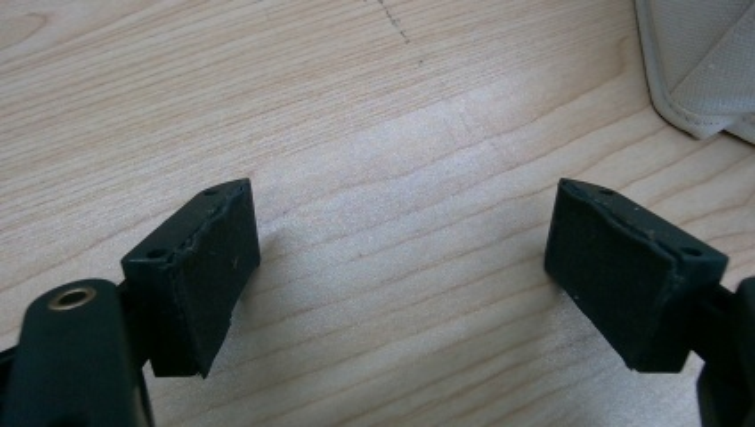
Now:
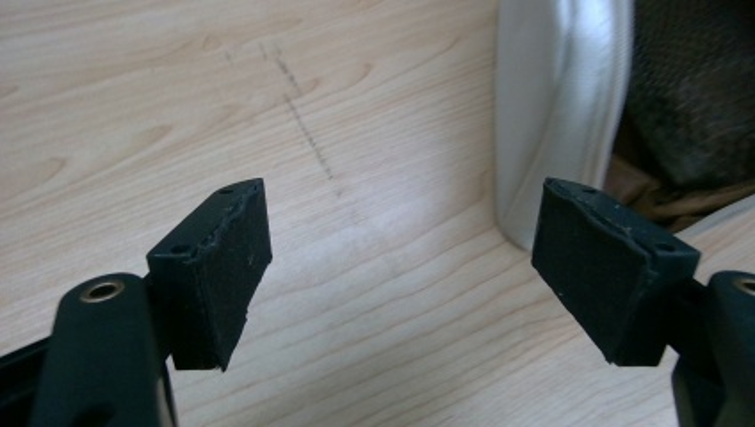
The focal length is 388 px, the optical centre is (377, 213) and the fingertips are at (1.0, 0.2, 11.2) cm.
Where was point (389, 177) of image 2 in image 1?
[488, 42]
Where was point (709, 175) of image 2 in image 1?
out of view
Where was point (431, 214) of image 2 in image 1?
[554, 89]
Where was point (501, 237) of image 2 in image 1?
[658, 121]
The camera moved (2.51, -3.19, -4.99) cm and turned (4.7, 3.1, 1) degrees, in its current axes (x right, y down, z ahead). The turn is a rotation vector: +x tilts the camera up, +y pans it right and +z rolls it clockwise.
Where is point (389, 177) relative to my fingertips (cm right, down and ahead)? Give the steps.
In image 1: (488, 42)
Lens distortion: small
With the camera's turn undone = (488, 42) rotated by (-4.7, -3.1, -1) degrees = (460, 79)
Shift in y = 79 - 177 = -98 px
Pixels from centre = 79 - 213 = -134 px
Depth = (focal length * move down - pixels from centre * move ahead) / shift = (388 * (-3.19) - (-134) * (-4.99)) / (-98) = (-1237.72 - 668.66) / (-98) = -1906.38 / (-98) = 19.5 cm
Right of the camera = (x - centre x) * depth / focal length = (389 - 377) * 19.5 / 388 = 0.6 cm
Down from the camera = (y - centre y) * depth / focal length = (177 - 213) * 19.5 / 388 = -1.8 cm
From the fingertips = (right, down, depth) - fingertips = (0.6, -1.8, 19.5) - (1.0, 0.2, 11.2) = (-0.4, -2.0, 8.3) cm
Between the fingers? no
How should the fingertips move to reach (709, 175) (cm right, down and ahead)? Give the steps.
In image 1: out of view, so can't triangulate
Depth ~ 12.1 cm
Right of the camera = (x - centre x) * depth / focal length = (709 - 377) * 12.1 / 388 = 10.4 cm
Down from the camera = (y - centre y) * depth / focal length = (175 - 213) * 12.1 / 388 = -1.2 cm
From the fingertips = (right, down, depth) - fingertips = (10.4, -1.2, 12.1) - (1.0, 0.2, 11.2) = (9.4, -1.4, 0.9) cm
Between the fingers? no
